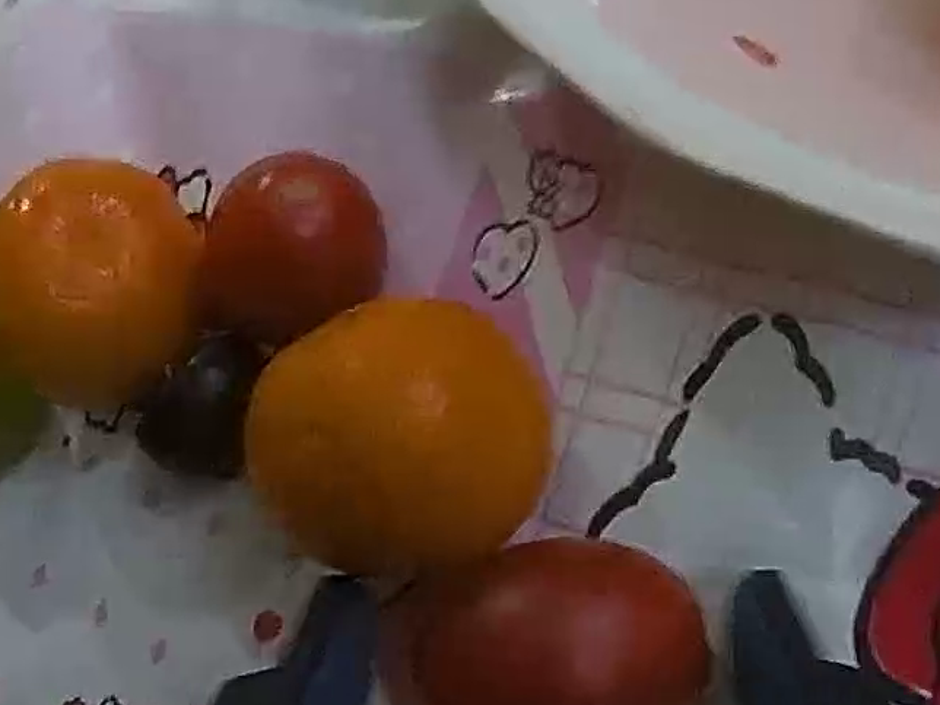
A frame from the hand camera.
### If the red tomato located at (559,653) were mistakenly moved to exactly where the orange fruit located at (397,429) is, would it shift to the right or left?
left

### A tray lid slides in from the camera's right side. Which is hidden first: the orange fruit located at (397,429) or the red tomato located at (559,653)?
the red tomato

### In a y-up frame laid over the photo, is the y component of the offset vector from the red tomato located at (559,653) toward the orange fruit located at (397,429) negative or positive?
positive

